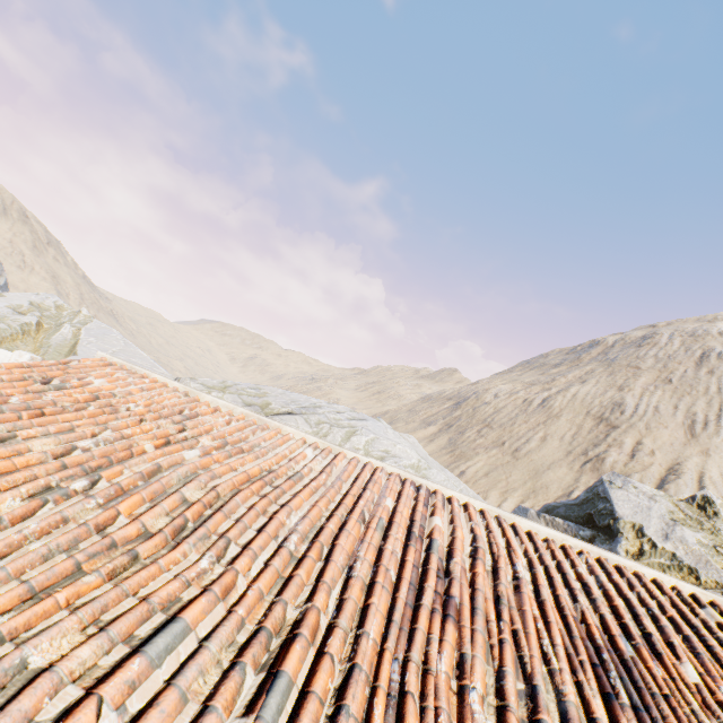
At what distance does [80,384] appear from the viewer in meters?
4.34

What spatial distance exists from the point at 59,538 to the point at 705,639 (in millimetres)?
5016

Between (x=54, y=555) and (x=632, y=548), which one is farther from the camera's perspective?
(x=632, y=548)

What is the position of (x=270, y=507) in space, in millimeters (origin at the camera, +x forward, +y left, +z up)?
(3158, 794, -1278)

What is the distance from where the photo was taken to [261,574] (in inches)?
93.7

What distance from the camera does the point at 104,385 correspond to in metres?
4.46

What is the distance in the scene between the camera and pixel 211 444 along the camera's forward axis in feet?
12.6

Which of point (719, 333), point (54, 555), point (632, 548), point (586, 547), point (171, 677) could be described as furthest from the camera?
point (719, 333)

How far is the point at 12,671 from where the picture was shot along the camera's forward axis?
4.92ft

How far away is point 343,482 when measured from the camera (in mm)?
3959

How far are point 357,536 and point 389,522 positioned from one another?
45 cm

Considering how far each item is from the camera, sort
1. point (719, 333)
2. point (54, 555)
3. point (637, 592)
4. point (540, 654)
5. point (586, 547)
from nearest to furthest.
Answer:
point (54, 555) < point (540, 654) < point (637, 592) < point (586, 547) < point (719, 333)

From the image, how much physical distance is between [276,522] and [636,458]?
3954cm

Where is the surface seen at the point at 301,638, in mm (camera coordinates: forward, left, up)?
(1975, 330, -1515)

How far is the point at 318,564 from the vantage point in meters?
2.68

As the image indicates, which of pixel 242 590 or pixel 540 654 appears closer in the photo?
pixel 242 590

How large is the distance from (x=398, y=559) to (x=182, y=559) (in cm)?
162

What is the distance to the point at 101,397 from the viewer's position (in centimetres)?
418

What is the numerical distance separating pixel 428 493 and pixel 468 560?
1.09m

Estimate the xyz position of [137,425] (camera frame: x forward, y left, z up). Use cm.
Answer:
(388, 241, -69)

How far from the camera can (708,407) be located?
3806 cm

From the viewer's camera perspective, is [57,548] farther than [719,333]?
No

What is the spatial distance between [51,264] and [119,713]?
95.9 m
